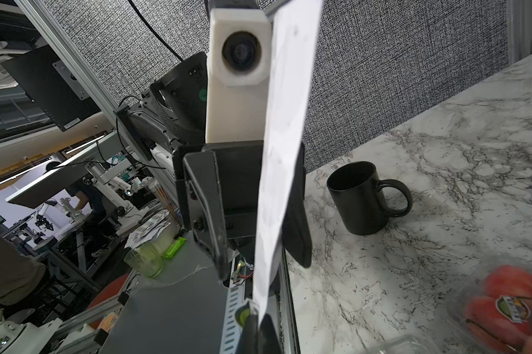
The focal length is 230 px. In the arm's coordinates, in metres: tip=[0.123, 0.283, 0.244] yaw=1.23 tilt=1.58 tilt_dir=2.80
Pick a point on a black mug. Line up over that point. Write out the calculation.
Black mug: at (362, 198)
Spot straight below the gripper: below the image
Gap right in the image: about 0.111 m
Gap up in the image: about 0.286 m
Image right, in the arm's axes = (cos(yaw), sin(yaw)) = (cos(1.23), sin(1.23)) = (0.334, 0.942)
Image up, in the arm's axes = (-sin(yaw), cos(yaw)) = (-0.942, 0.334)
Move = gap right * image right + gap up * image up = 0.111 * (0.334, 0.942) + 0.286 * (-0.942, 0.334) = (-0.232, 0.200) m
Target = tip + move = (0.123, 0.283) + (-0.232, 0.200) = (-0.109, 0.483) m
Distance to move = sqrt((-0.232)^2 + 0.200^2) = 0.306 m
Lined up to begin with (within 0.02 m)? 0.306 >= 0.02, so no
